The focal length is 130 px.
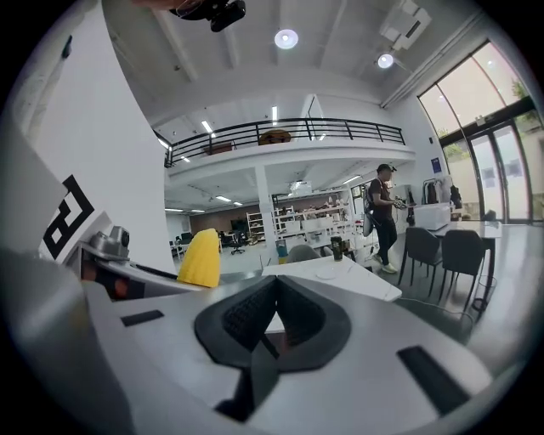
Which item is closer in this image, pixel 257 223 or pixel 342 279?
pixel 342 279

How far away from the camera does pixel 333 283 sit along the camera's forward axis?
641mm

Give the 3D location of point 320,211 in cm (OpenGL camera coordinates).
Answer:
(101.2, 8.0, -285.9)

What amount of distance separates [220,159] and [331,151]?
2661 mm

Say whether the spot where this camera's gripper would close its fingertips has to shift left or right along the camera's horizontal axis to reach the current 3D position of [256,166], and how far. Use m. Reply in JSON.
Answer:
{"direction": "left", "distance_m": 0.436}

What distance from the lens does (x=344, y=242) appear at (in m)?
3.055

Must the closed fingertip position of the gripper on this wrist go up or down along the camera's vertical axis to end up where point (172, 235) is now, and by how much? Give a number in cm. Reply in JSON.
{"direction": "down", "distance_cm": 99.0}

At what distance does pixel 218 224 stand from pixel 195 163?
12.993ft

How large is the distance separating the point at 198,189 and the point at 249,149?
279.0 cm

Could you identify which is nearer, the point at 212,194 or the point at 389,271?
the point at 389,271

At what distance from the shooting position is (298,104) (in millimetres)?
4276

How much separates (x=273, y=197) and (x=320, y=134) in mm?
2190

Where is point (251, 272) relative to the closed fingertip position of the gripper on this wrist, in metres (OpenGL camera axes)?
(-0.630, -1.440, -3.021)

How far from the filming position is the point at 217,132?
301.2 centimetres

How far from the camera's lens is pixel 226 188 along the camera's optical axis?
15.619 feet

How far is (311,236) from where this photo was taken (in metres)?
3.053

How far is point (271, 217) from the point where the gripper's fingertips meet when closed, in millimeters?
2692

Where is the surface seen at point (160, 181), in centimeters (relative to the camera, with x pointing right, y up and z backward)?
(-116.4, 33.5, -101.7)

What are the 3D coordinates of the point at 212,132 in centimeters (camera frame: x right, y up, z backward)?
(-173.3, 225.2, -299.0)

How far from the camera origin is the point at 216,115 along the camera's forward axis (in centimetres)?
432.3

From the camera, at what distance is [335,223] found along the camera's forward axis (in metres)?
2.899

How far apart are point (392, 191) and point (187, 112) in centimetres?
765.9

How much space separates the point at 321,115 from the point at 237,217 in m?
5.421

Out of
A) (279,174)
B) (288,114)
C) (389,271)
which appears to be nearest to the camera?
(389,271)

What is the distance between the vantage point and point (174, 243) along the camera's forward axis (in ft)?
18.261

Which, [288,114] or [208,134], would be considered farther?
[288,114]

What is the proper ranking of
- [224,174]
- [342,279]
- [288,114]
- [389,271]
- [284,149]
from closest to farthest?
[342,279]
[389,271]
[284,149]
[224,174]
[288,114]
